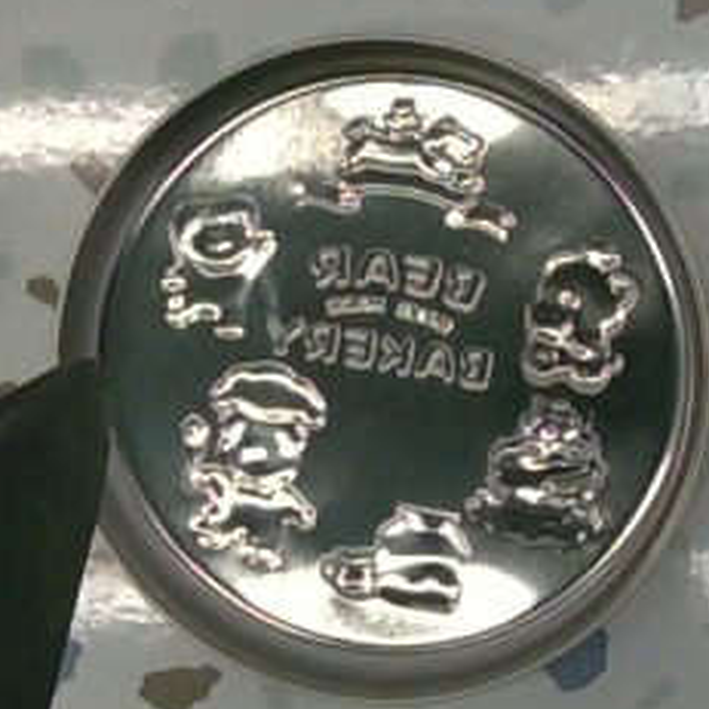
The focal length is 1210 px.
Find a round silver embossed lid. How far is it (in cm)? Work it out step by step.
Location: (388, 305)
Edges: (317, 48), (466, 687)
Span in pixels = √((466 - 317)² + (687 - 48)²) = 656 px
Real span ≈ 14.0 cm
Distance = focal length · real span / span in pixels = 1210 · 14.0 / 656 = 25.8 cm
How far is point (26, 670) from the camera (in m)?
0.12
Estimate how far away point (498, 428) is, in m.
0.26
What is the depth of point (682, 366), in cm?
25.2
